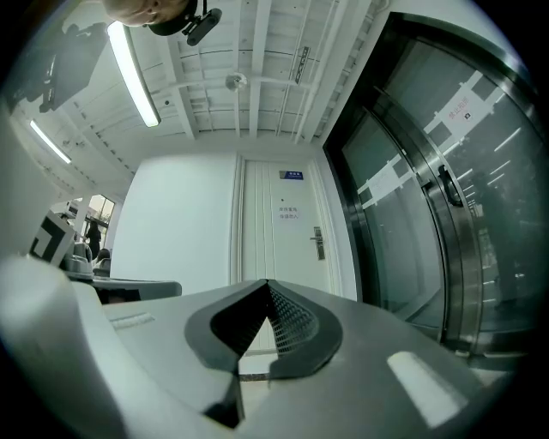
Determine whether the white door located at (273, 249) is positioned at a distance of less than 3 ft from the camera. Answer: No.
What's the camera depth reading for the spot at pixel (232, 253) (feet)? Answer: Its depth is about 3.6 ft.
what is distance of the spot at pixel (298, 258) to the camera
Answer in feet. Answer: Roughly 4.0 ft from the viewpoint.
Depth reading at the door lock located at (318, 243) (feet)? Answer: About 4.2 ft.
